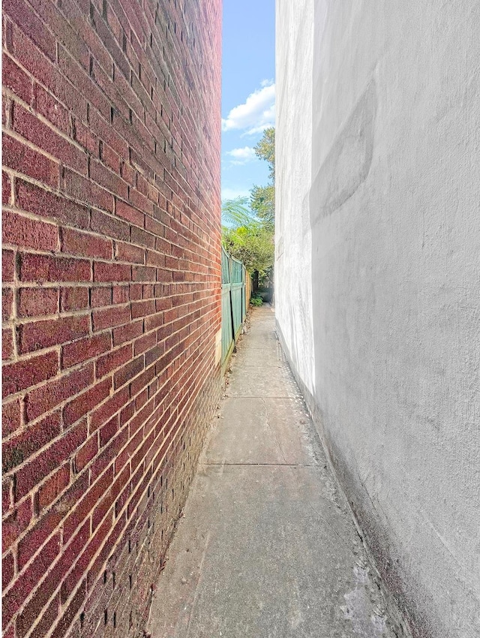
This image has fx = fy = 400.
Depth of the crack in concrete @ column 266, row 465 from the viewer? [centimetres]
299.9 centimetres or so.

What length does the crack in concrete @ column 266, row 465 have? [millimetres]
around 871 millimetres

